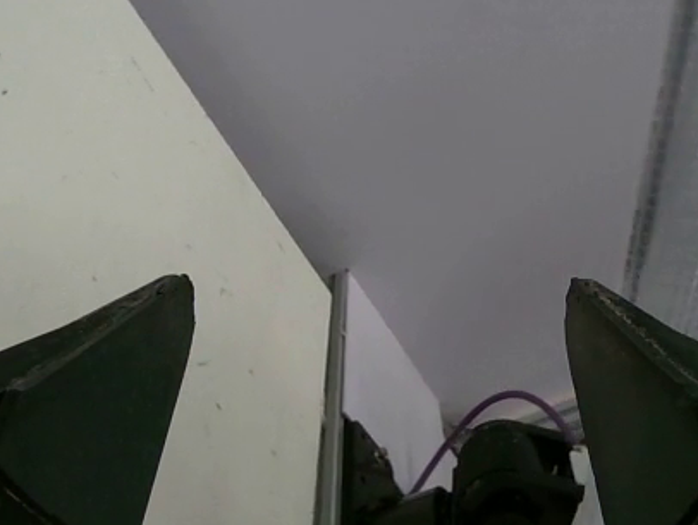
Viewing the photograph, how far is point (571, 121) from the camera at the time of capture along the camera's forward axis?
59.4 centimetres

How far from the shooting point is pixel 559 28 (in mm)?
546

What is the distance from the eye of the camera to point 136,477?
4.95 inches

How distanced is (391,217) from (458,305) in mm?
133

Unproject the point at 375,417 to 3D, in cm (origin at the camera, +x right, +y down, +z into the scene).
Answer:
(2.4, 13.4, 59.8)

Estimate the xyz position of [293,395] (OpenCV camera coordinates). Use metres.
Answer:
(-0.038, 0.091, 0.479)

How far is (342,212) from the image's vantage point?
65.2 centimetres

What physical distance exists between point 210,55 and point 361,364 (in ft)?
0.974

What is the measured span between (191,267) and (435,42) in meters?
0.286

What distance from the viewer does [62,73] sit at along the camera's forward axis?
0.371 m

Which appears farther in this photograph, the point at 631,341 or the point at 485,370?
the point at 485,370

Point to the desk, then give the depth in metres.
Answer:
(2,142), 0.307 metres

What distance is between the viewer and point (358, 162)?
0.620 metres

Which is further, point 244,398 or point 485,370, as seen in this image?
point 485,370

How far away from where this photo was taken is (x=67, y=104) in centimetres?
36.3

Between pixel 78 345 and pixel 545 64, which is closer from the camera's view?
pixel 78 345

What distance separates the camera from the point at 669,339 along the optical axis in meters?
0.101

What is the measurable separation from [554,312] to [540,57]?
0.942ft
